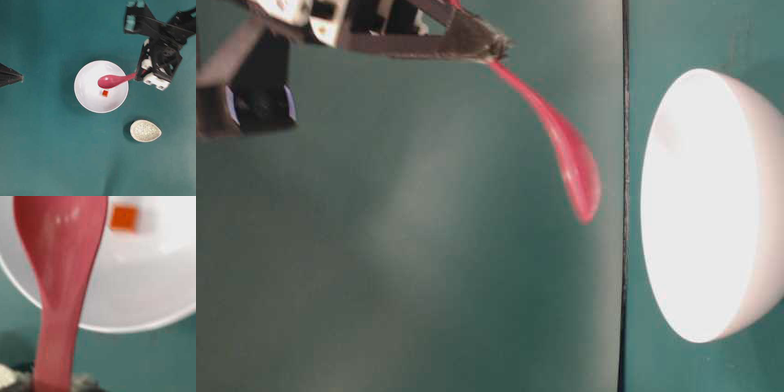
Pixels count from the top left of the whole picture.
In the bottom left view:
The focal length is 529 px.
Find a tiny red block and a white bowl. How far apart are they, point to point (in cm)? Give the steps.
Tiny red block: at (124, 219), depth ≈ 30.4 cm
White bowl: at (191, 254), depth ≈ 28.7 cm
Offset in the image plane ≈ 4.2 cm
Depth offset = 30.4 - 28.7 = 1.7 cm
Total distance = sqrt(offset in the image plane^2 + depth offset^2) = sqrt(4.2^2 + 1.7^2) = 4.5 cm
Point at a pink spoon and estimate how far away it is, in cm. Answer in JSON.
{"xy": [61, 286], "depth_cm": 16.2}
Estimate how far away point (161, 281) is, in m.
0.284
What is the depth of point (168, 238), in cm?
30.2
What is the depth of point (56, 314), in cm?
16.0
